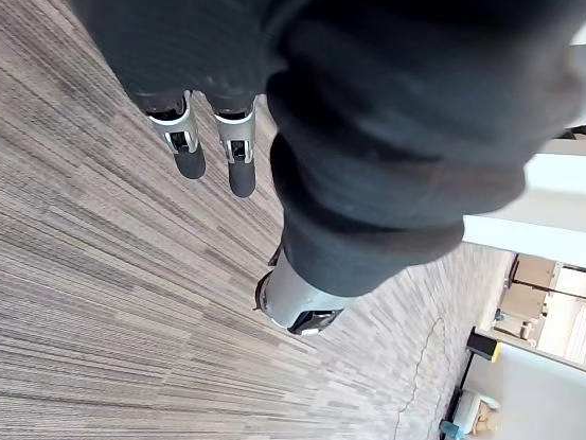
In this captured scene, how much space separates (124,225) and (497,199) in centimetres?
66.5

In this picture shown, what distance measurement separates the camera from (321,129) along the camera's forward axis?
62 mm

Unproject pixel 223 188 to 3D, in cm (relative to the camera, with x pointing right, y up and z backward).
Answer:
(-17.2, 7.7, -78.5)

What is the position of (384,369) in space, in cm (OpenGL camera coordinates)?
(60.3, -99.2, -211.5)

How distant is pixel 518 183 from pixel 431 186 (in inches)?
0.83

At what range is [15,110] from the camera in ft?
1.52

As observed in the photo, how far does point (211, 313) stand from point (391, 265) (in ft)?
2.75

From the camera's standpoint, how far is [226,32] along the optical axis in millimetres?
63

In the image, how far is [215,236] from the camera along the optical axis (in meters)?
0.80

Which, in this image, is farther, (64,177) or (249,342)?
(249,342)

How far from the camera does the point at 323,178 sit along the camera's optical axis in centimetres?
6.7

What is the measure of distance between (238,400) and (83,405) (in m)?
0.51

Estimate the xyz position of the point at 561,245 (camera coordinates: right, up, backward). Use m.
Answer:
(1.591, -0.154, -1.950)

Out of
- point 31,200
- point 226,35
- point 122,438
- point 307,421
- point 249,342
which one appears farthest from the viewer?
point 307,421

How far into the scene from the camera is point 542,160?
5.253ft

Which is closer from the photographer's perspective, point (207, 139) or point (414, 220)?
point (414, 220)

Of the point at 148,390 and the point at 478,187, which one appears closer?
the point at 478,187

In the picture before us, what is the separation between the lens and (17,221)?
49.2cm

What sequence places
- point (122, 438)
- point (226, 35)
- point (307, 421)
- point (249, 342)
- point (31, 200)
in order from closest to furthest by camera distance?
1. point (226, 35)
2. point (31, 200)
3. point (122, 438)
4. point (249, 342)
5. point (307, 421)

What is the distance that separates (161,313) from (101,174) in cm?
34.1

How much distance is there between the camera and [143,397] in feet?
2.43

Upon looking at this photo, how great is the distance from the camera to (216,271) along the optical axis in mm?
829
